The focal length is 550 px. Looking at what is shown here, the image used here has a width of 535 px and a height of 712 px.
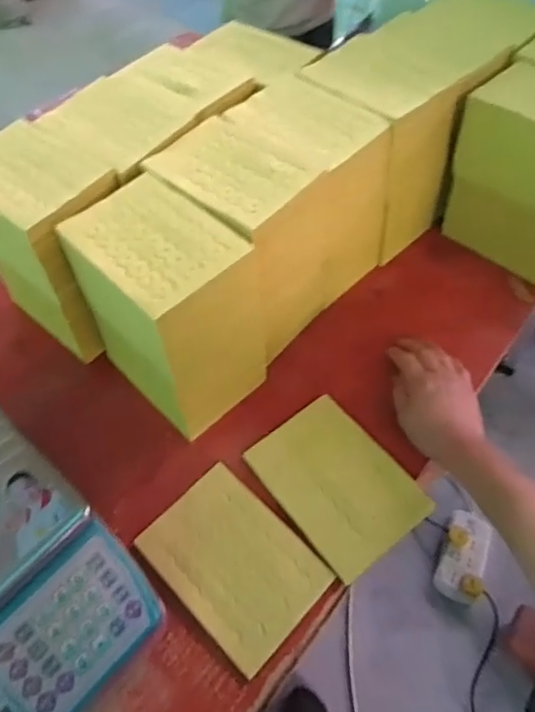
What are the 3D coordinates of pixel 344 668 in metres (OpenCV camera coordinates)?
(0.161, 0.672, 1.300)

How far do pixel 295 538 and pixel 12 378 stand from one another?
14.28 inches

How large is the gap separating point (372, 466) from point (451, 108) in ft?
1.40

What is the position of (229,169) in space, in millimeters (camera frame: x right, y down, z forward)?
(-41, -198, 566)

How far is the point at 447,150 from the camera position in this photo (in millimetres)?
708

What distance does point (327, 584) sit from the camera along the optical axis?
1.800 feet

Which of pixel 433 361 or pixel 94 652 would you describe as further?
pixel 433 361

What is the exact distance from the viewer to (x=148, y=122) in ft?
1.98

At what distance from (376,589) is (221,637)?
3.151 ft

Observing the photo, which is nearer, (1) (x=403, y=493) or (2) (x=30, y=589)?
(2) (x=30, y=589)

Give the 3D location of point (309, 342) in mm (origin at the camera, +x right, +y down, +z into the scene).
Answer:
(51, -21, 706)

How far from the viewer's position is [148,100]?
2.050ft

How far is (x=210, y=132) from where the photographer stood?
59.8cm

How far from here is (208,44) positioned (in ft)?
2.26

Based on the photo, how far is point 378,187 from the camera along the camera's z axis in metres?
0.66

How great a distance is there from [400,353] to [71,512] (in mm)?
397

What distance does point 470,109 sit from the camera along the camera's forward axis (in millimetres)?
665

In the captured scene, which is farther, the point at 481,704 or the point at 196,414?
the point at 481,704

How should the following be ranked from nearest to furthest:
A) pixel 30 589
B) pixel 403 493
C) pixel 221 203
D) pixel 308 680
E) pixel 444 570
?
pixel 30 589 → pixel 221 203 → pixel 403 493 → pixel 308 680 → pixel 444 570

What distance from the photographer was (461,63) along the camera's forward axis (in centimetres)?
65.5

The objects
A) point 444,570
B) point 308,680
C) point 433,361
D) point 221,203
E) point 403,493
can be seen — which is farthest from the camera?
point 444,570

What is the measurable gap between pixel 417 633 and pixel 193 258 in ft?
3.87

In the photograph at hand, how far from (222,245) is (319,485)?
0.27m
